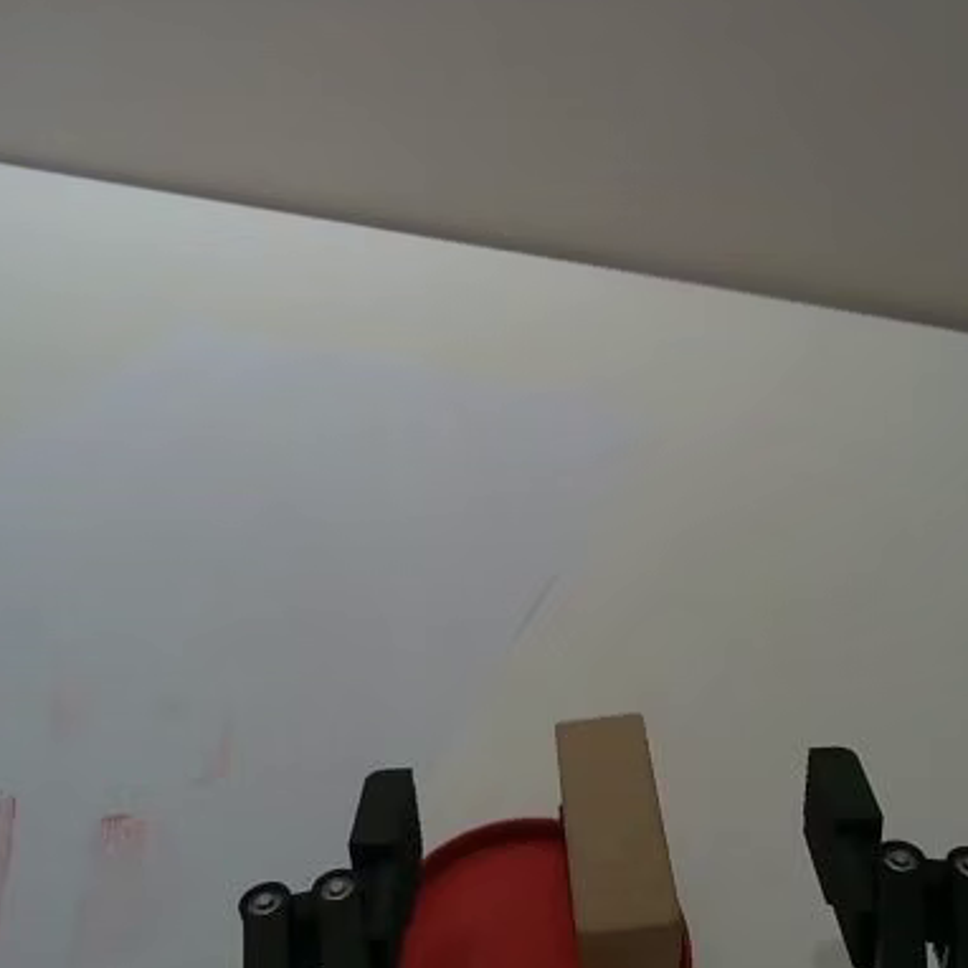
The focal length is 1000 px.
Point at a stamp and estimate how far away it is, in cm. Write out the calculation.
Position in the image: (619, 852)
Endpoints: (568, 864), (666, 851)
Size in the image = √((666 − 568)² + (864 − 851)²) = 99 px
Actual size ≈ 1.6 cm
Depth = focal length × actual size ÷ size in the image = 1000 × 1.6 ÷ 99 = 16.2 cm
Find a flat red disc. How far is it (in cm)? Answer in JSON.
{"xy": [475, 900], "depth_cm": 20.7}
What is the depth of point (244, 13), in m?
0.471
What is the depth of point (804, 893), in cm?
22.6
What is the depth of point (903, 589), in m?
0.303
